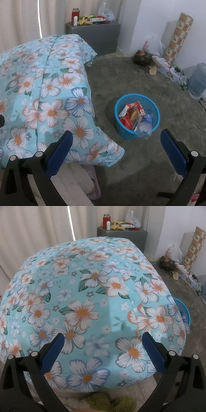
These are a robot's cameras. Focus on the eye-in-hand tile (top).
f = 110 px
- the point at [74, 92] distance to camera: 24.7 centimetres
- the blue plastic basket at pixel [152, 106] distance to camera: 57.9 centimetres
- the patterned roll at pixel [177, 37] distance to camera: 90.0 centimetres
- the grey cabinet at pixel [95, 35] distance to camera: 102.9 centimetres
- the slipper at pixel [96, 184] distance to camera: 47.1 centimetres
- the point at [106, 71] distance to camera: 108.1 centimetres
